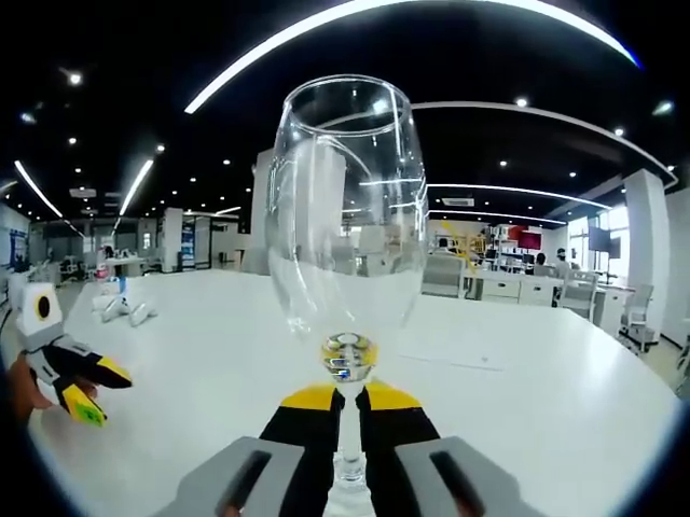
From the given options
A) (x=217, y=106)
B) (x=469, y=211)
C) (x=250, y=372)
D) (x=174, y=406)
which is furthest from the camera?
(x=469, y=211)

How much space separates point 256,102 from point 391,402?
316.2 centimetres

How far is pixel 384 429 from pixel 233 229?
5501mm

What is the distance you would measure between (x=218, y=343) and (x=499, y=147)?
3.990 meters

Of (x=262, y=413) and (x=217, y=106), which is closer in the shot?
(x=262, y=413)

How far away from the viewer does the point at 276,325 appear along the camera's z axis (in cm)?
53.4

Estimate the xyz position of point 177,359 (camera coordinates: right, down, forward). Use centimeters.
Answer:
(-29.4, 14.7, 29.5)

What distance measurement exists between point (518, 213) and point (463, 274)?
379.6 centimetres

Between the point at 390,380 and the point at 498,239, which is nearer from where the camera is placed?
the point at 390,380

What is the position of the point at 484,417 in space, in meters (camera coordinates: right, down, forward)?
(0.167, 0.174, 0.201)

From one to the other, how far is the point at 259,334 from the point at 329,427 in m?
0.448

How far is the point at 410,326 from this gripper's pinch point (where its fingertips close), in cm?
46.6

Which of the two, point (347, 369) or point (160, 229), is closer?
point (347, 369)

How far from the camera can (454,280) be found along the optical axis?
191.6 cm

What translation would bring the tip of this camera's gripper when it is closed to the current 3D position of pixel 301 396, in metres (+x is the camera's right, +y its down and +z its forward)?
(-0.031, -0.003, -0.042)

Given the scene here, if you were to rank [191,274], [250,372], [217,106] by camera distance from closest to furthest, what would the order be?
[250,372], [191,274], [217,106]

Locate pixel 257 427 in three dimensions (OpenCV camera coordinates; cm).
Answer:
(-9.8, 16.6, 19.4)

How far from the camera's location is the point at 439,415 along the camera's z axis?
0.222 meters

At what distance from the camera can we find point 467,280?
193.6 cm

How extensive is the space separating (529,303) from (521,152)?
2.603 m

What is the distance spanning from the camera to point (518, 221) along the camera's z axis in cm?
401.7

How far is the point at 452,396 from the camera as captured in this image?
0.257 metres

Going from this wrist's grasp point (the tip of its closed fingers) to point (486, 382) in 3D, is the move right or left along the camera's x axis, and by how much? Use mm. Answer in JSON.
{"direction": "right", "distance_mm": 204}

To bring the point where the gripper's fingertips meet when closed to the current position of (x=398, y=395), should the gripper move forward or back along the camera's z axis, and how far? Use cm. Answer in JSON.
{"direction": "back", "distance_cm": 3.7}

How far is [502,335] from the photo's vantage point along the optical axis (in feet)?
1.528

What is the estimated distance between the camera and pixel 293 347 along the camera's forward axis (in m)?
0.418

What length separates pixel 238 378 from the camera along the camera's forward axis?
0.285 metres
